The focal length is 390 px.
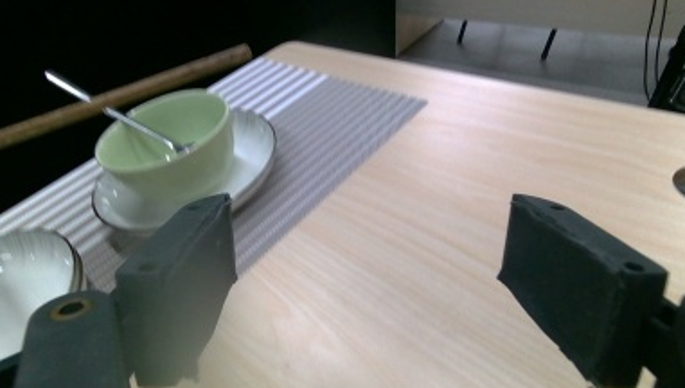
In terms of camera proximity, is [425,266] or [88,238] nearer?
[425,266]

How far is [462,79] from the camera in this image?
0.450 metres

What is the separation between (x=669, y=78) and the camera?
2.481 ft

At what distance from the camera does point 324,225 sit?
325 millimetres

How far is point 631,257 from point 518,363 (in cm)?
19.0

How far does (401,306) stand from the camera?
0.260m

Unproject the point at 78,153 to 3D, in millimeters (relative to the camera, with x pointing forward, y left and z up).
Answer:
(1222, 843, 129)

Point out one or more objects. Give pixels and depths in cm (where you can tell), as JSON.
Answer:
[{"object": "green bowl", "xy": [175, 178], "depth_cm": 32.2}, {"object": "metal spoon", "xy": [108, 114]}, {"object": "saucer", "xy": [252, 155], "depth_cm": 39.9}]

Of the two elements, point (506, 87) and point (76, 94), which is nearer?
point (76, 94)

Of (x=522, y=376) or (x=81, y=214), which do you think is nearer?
(x=522, y=376)

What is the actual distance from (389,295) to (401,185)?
0.109 metres

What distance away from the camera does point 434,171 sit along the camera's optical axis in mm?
349

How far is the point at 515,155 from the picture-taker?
0.345 m

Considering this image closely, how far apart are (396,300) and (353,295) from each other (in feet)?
0.099

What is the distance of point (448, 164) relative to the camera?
35.2 cm

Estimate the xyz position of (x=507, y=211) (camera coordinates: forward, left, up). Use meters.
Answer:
(0.302, -0.127, -0.013)

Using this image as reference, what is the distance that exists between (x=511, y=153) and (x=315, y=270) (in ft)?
0.659

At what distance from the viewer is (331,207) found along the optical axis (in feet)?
1.113
